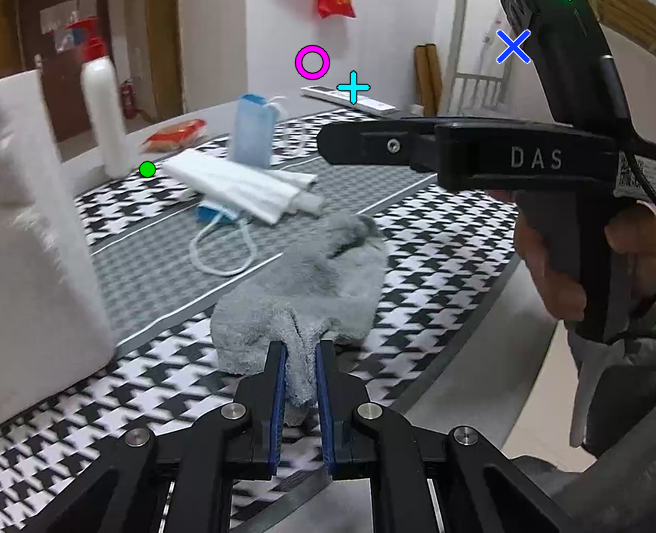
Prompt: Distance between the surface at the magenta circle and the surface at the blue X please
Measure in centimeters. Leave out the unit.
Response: 144.6

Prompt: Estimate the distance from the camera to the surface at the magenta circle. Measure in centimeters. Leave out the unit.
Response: 136.4

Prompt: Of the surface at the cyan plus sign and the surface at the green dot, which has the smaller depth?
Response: surface at the green dot

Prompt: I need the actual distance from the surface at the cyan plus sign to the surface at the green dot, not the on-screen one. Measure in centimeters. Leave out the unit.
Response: 168.4

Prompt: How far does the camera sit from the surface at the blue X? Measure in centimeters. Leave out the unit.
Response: 147.0

